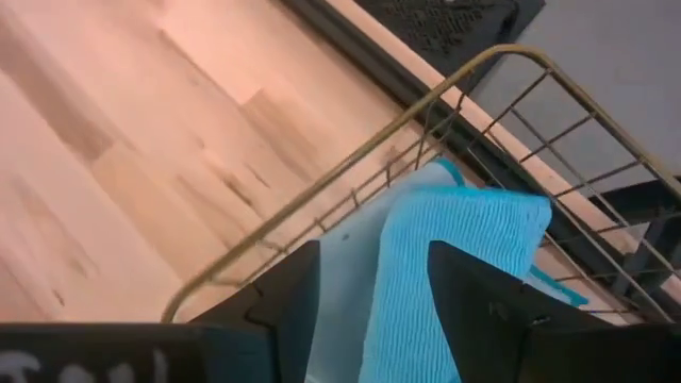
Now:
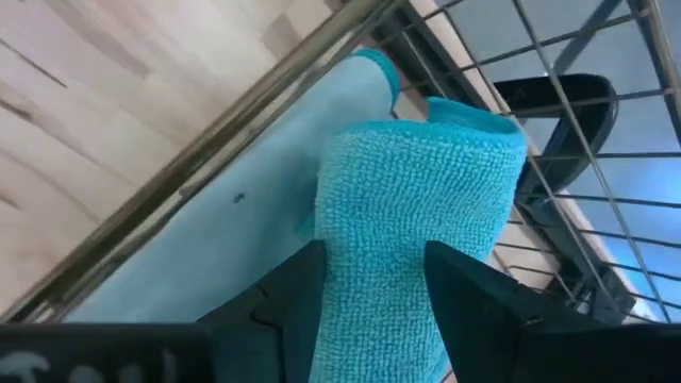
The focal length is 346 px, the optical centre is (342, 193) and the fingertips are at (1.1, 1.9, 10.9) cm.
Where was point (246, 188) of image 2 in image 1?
[348, 231]
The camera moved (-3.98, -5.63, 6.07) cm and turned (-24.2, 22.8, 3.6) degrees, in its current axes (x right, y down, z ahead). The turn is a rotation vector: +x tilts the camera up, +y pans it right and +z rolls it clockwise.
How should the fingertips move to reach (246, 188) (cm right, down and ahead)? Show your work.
In image 1: (348, 231)
Lens distortion: small
Without the rotation = (348, 231) rotated by (24.2, -22.8, -3.6) degrees = (196, 80)
Parallax in y = 80 - 188 = -108 px
Pixels from centre = 80 - 193 = -113 px
Depth = (focal length × move down - pixels from centre × move ahead) / parallax = (346 × (-5.63) - (-113) × 6.07) / (-108) = (-1947.98 - (-685.91)) / (-108) = -1262.07 / (-108) = 11.7 cm
Right of the camera = (x - centre x) × depth / focal length = (246 - 342) × 11.7 / 346 = -3.2 cm
Down from the camera = (y - centre y) × depth / focal length = (188 - 193) × 11.7 / 346 = -0.2 cm
Offset = (right, down, depth) - fingertips = (-3.2, -0.2, 11.7) - (1.1, 1.9, 10.9) = (-4.3, -2.1, 0.8) cm
Between the fingers? maybe
